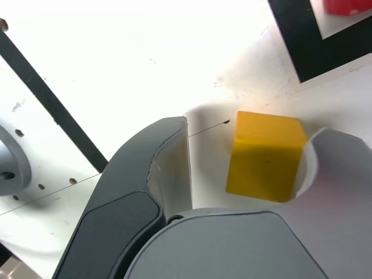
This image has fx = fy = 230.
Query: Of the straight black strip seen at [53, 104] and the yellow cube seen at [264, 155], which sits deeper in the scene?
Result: straight black strip
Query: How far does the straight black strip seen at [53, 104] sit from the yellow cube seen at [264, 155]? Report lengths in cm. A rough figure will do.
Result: 18
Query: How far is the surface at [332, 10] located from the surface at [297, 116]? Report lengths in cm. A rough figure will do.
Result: 6
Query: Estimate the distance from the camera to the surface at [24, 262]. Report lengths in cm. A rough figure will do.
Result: 37
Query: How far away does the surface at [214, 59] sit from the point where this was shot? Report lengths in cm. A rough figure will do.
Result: 14
